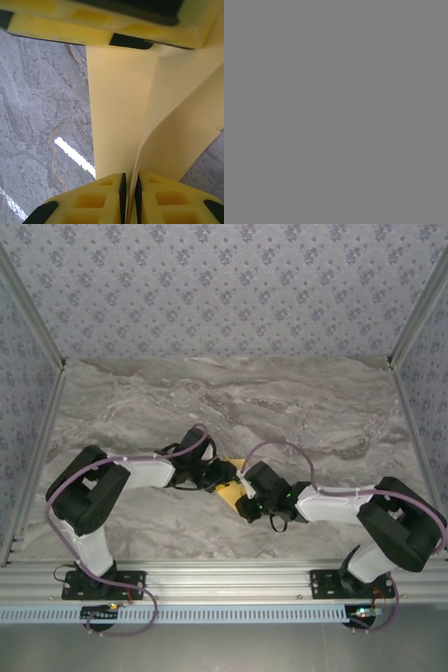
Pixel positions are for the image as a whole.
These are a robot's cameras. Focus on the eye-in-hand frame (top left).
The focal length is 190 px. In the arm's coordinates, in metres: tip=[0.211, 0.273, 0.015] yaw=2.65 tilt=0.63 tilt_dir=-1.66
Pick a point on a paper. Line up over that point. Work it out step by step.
Paper: pixel (119, 115)
Where the gripper would land: (131, 181)
Offset right in the image: about -0.006 m
Offset up in the image: about 0.033 m
Image right, in the arm's axes = (cos(yaw), sin(yaw)) = (cos(2.65), sin(2.65)) = (-0.882, 0.472)
Image up, in the arm's axes = (-sin(yaw), cos(yaw)) = (-0.472, -0.882)
Move = offset right * image right + offset up * image up = -0.006 * (-0.882, 0.472) + 0.033 * (-0.472, -0.882) = (-0.010, -0.032) m
New position = tip + move = (0.211, 0.273) + (-0.010, -0.032) = (0.201, 0.241) m
Distance to move = sqrt((-0.010)^2 + (-0.032)^2) = 0.034 m
Lined up to begin with (within 0.02 m)? 0.034 >= 0.02, so no
